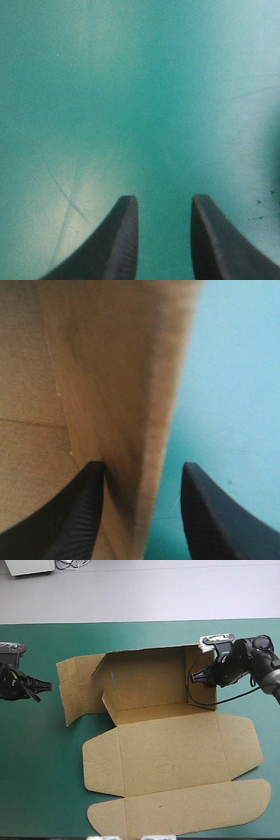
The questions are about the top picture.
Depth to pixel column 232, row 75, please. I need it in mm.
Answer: 274
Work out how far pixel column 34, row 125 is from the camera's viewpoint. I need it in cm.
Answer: 30.7
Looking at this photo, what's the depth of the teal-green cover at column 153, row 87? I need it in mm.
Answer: 287
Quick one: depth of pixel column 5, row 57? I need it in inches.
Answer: 12.5
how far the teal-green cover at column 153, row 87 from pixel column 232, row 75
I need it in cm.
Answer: 6.8
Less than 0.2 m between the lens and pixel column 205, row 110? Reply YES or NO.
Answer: NO
